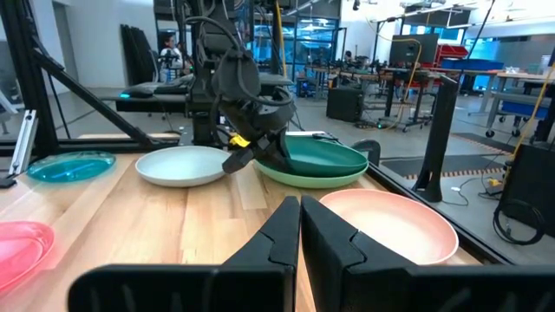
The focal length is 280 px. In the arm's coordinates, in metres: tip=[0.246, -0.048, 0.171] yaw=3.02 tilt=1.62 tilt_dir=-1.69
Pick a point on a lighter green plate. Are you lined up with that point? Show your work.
Lighter green plate: pixel (314, 181)
Going straight down, the gripper lands: below the image
Error right in the image ≈ 0.067 m
Error up in the image ≈ 0.380 m
Image right, in the arm's axes = (cos(yaw), sin(yaw)) = (cos(3.02), sin(3.02)) = (-0.993, 0.121)
Image up, in the arm's axes = (-sin(yaw), cos(yaw)) = (-0.121, -0.993)
Move = error right × image right + error up × image up = 0.067 × (-0.993, 0.121) + 0.380 × (-0.121, -0.993) = (-0.113, -0.369) m
New position = tip + move = (0.246, -0.048) + (-0.113, -0.369) = (0.133, -0.417) m
Distance to move = √((-0.113)² + (-0.369)²) = 0.386 m
Lined up (within 0.02 m)? 0.386 ≥ 0.02, so no
